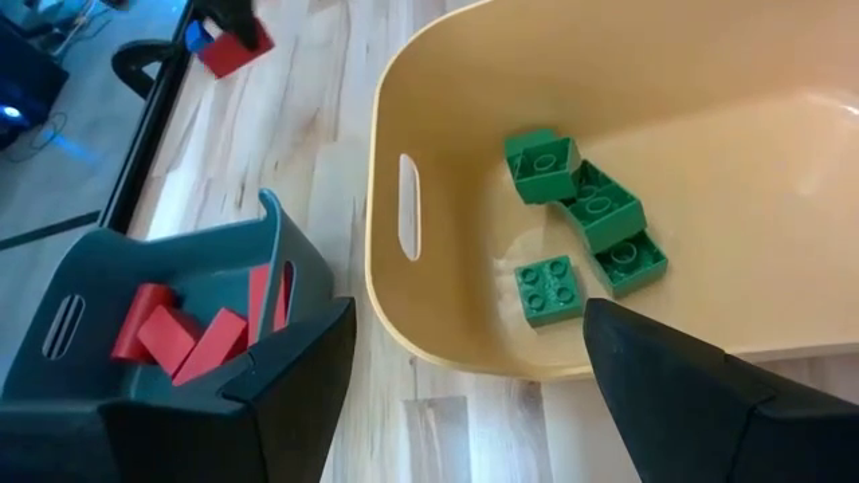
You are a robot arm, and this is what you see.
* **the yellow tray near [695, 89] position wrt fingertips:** 15.1 cm to the right, 5.5 cm up and 18.6 cm forward.
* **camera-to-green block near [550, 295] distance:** 24.7 cm.
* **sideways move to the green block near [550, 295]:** 5.6 cm to the right.
